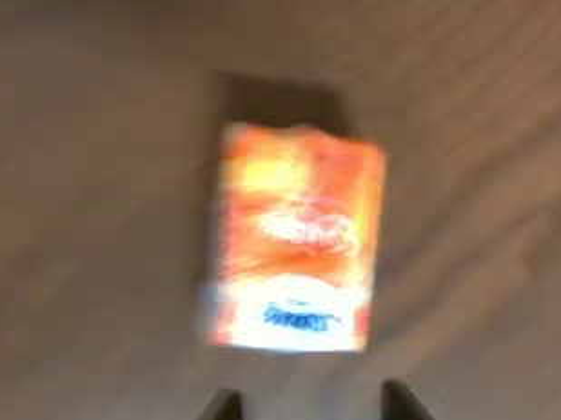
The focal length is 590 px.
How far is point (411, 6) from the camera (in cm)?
23.6
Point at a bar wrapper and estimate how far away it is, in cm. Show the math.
Position in the image: (291, 288)
Edges: (285, 349), (306, 128)
Span in pixels = √((306 - 285)² + (349 - 128)²) = 222 px
Real span ≈ 7.6 cm
Depth = focal length × real span / span in pixels = 590 × 7.6 / 222 = 20.2 cm
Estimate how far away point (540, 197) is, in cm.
24.9
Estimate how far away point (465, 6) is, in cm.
24.1
